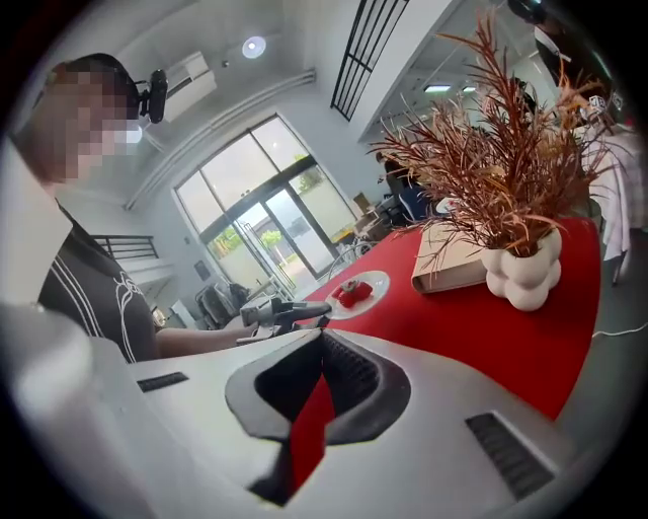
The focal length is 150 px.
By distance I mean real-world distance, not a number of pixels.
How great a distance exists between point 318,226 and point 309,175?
1301 mm

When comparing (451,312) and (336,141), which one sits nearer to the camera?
(451,312)

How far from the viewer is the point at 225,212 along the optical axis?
10.712 ft

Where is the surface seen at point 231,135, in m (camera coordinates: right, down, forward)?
(-2.443, -3.196, 3.007)

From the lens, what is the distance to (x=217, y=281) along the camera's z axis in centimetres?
298.5

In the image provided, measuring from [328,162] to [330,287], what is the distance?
356.2 centimetres

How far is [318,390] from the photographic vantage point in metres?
0.214

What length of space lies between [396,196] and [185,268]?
15.708ft

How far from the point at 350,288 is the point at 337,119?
467.3cm

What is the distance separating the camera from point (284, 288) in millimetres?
3535

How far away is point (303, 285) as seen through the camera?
3733mm

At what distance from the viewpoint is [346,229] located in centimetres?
363.1

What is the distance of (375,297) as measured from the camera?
0.864 ft

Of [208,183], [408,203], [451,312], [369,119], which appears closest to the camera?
[451,312]

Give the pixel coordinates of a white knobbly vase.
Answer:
(521, 271)

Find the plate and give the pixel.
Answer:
(372, 282)

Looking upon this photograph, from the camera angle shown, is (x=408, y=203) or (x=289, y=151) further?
(x=289, y=151)

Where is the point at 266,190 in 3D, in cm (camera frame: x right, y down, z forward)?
(-138.9, -161.5, 338.4)

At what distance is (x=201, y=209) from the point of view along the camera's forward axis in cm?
317.1
